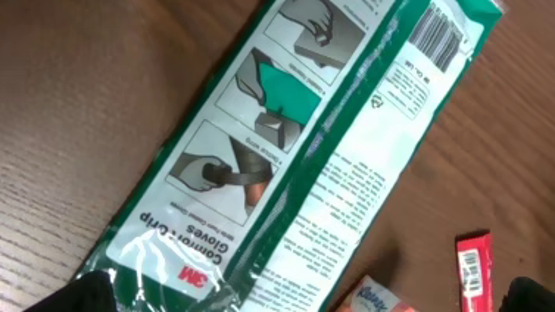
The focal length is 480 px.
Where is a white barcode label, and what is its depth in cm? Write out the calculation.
Position in the image: (470, 259)
Opposite edges: (468, 250), (473, 295)
Size in pixels = sqrt((473 - 468)**2 + (295 - 250)**2) = 45 px
Actual size ~ 3.3 cm
Depth = focal length * actual size / size in pixels = 480 * 3.3 / 45 = 35.2 cm
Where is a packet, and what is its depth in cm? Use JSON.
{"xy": [234, 234], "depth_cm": 26.6}
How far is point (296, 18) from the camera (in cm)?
26.9
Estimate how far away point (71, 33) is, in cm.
24.1
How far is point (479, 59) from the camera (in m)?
0.338
